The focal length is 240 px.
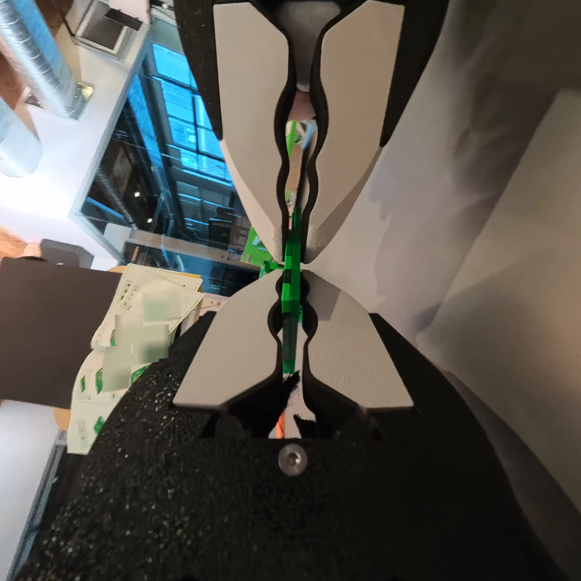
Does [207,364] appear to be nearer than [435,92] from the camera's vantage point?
Yes

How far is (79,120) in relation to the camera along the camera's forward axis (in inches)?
101.12

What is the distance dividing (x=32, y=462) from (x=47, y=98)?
3.98 metres

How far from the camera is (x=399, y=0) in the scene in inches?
3.15

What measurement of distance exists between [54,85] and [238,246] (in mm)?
2956

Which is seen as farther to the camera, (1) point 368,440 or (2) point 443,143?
(2) point 443,143

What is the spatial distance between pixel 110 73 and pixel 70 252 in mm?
2142

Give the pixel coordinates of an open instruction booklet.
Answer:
(141, 330)

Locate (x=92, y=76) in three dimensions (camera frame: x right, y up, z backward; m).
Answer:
(-2.203, 2.381, -2.707)

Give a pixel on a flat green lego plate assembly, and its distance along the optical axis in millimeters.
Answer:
(289,298), 90 millimeters

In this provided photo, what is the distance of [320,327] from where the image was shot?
89mm

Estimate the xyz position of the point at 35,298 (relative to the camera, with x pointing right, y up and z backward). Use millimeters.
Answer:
(-550, -17, -525)

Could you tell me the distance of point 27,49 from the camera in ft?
6.48

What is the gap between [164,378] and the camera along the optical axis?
70mm

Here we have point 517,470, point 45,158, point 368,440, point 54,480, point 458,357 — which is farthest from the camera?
point 54,480

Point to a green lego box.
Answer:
(254, 245)

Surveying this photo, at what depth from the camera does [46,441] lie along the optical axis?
2958 mm

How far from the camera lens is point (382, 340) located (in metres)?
0.08

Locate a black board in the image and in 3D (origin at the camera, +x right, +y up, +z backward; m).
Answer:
(47, 330), at (-0.507, -0.083, -0.508)

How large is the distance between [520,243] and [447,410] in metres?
0.08

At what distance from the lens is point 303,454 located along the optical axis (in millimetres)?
51
